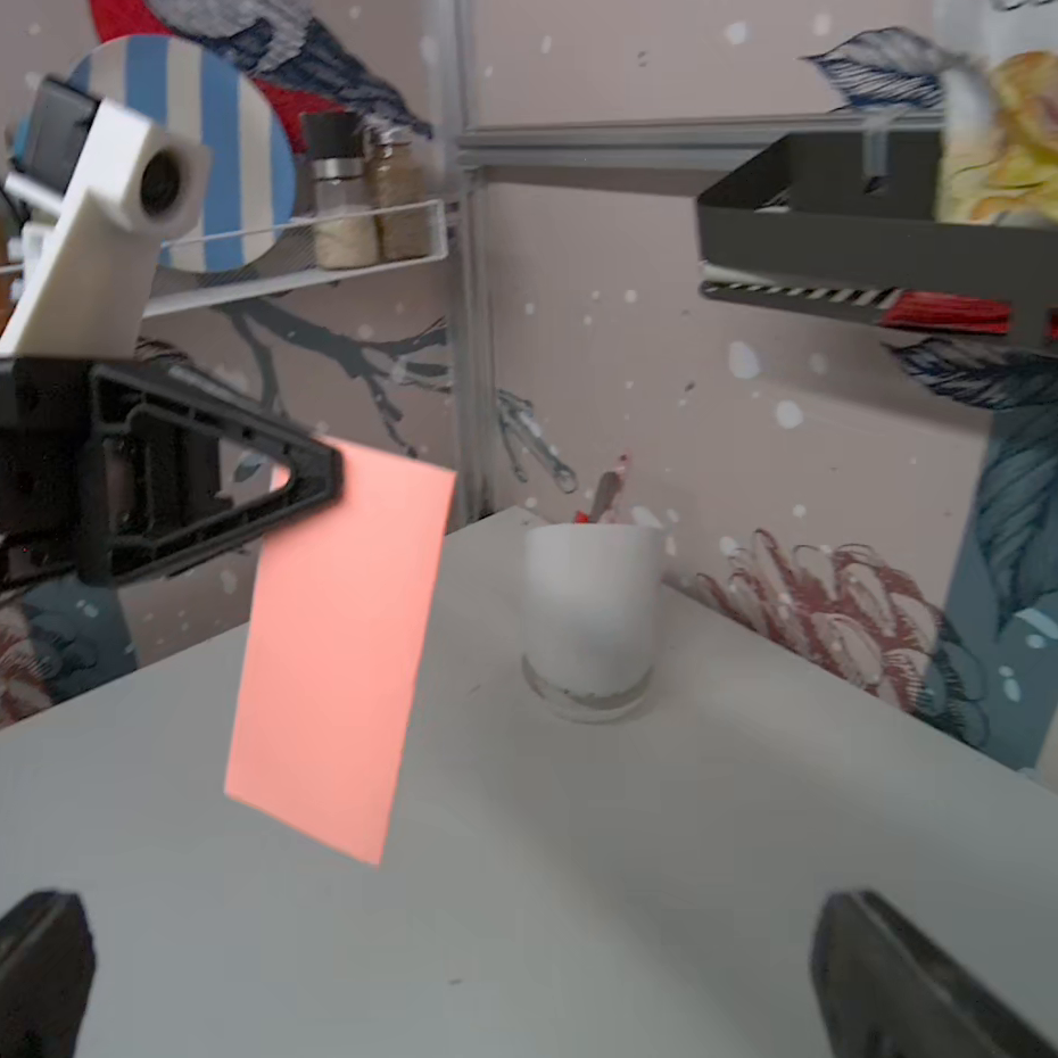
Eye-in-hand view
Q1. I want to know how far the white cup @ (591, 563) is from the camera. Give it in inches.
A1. 22.8 in

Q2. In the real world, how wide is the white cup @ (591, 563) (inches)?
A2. 4.2 in

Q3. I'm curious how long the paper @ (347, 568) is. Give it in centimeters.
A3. 11.4 cm

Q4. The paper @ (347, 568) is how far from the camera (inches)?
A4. 9.1 in

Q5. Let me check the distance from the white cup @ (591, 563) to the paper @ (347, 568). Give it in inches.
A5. 14.7 in

